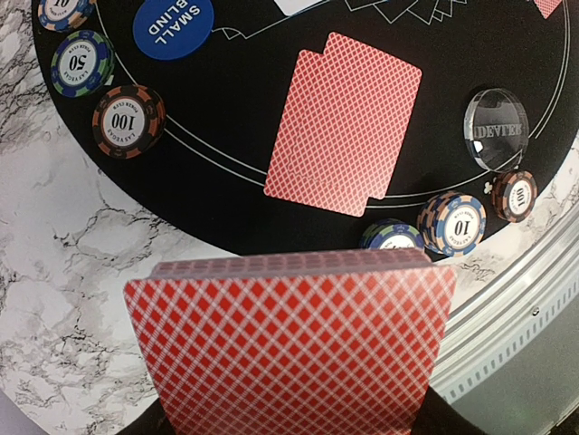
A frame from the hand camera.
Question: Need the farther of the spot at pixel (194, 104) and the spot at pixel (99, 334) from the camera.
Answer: The spot at pixel (99, 334).

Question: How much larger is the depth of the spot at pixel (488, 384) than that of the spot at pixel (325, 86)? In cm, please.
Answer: Approx. 10.7 centimetres.

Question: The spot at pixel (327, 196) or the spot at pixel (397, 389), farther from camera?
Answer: The spot at pixel (327, 196).

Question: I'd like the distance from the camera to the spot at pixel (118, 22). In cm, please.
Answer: Approx. 13.5 centimetres.

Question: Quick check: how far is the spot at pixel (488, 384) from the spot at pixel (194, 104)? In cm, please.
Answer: Approx. 39.4 centimetres.

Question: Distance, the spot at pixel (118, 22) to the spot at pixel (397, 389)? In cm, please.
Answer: Approx. 21.9 centimetres.

